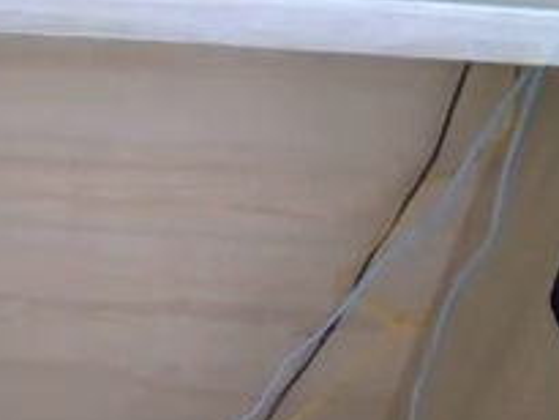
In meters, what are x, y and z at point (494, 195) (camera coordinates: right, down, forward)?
(0.200, -0.010, 0.920)

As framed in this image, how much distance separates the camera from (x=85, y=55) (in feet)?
2.767

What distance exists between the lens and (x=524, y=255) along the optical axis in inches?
33.87

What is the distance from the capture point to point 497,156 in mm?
907

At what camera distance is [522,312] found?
2.814 ft

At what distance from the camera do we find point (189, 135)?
0.899 metres

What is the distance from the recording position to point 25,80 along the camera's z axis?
33.16 inches

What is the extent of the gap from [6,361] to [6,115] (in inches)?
13.73

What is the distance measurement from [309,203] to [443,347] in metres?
0.224

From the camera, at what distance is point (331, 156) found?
93.2cm

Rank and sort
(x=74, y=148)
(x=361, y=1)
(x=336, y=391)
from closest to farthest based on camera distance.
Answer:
1. (x=361, y=1)
2. (x=74, y=148)
3. (x=336, y=391)

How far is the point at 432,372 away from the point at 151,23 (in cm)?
87.1

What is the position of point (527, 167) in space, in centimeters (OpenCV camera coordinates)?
(21.6, -3.4, 86.5)

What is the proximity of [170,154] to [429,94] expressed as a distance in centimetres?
25.1

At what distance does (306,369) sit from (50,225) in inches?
14.56

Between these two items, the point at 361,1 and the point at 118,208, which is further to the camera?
the point at 118,208

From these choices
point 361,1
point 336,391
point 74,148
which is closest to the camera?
point 361,1

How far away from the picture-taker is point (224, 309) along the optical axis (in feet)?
3.435

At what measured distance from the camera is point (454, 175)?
3.060ft

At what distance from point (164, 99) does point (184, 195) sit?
4.49 inches

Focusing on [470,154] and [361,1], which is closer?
[361,1]

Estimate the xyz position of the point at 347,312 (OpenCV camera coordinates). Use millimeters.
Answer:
(73, 120, 1059)
